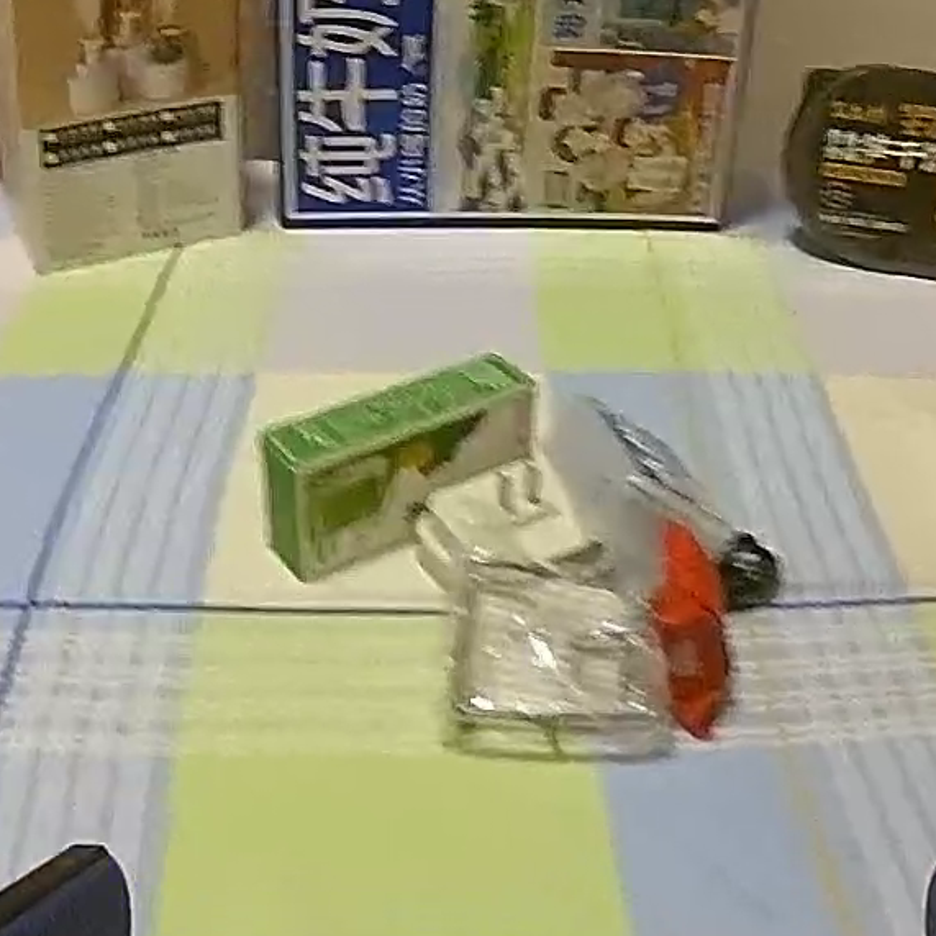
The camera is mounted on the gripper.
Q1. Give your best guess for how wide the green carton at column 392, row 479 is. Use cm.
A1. Approx. 5.3cm.

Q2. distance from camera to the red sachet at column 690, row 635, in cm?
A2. Approx. 41.4cm.

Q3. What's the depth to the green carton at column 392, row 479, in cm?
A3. Approx. 48.1cm.

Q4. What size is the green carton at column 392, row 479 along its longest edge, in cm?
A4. Approx. 11.7cm.

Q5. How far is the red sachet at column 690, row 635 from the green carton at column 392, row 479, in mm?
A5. Approx. 140mm.

